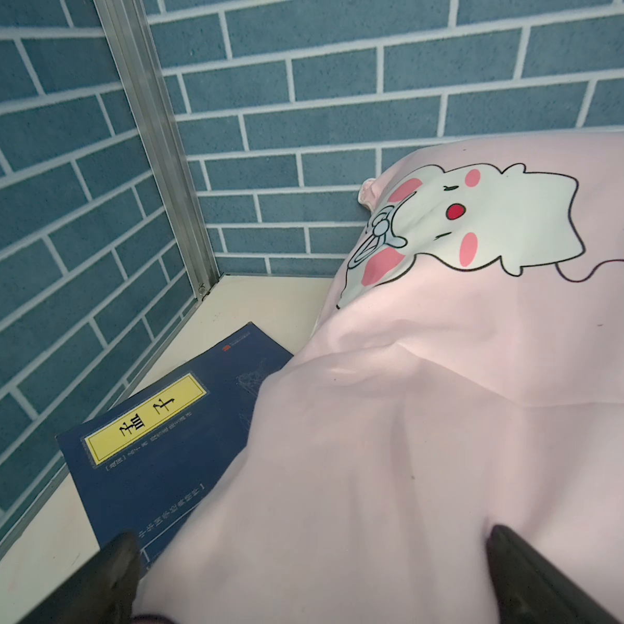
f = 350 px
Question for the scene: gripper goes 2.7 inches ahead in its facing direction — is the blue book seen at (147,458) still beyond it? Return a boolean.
true

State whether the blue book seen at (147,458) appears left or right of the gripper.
left

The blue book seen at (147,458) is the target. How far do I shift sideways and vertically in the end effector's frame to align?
left by 4.9 inches, down by 4.5 inches

